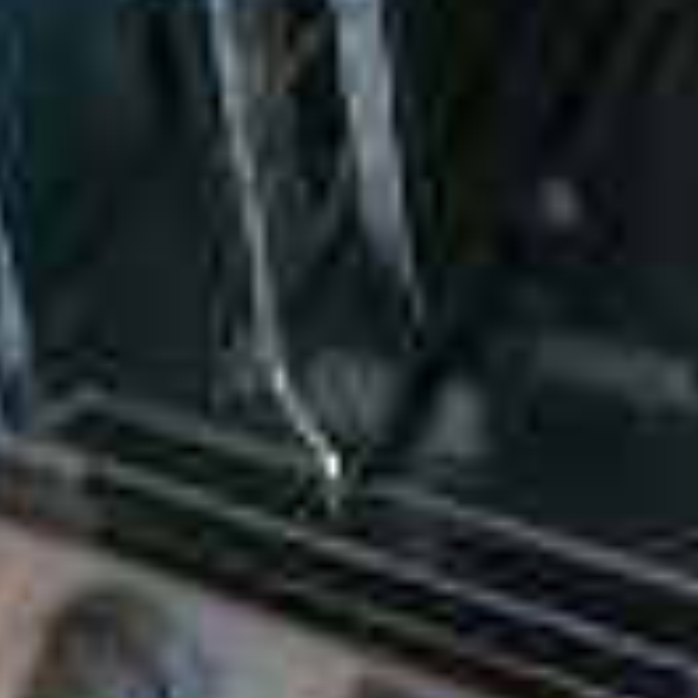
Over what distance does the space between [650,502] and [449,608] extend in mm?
37

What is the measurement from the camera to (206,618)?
0.246 m

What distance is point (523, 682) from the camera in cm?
21.8

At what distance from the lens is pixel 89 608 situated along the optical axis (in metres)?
0.260

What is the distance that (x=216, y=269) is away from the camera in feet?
0.933

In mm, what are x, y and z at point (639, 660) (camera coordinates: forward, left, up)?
(209, -47, -38)

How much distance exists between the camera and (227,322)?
0.893 ft

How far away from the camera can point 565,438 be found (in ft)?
0.773

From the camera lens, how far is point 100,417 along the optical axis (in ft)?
0.861

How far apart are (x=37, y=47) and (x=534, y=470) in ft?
0.414

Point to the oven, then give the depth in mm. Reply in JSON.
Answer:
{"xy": [438, 237], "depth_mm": 268}

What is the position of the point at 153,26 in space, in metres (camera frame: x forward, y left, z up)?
(0.314, 0.046, 0.057)

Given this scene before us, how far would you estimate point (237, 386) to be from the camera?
260mm

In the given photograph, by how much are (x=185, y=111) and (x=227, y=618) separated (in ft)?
0.384

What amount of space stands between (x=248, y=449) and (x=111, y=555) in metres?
0.031
